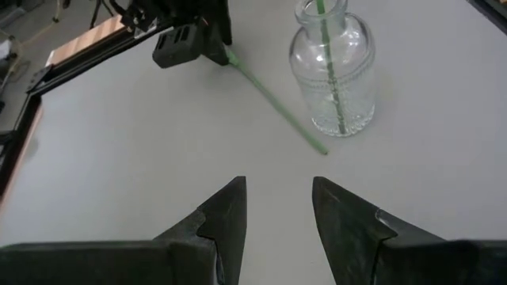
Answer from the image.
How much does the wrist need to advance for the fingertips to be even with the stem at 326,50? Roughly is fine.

approx. 9 centimetres

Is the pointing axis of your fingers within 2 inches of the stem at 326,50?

no

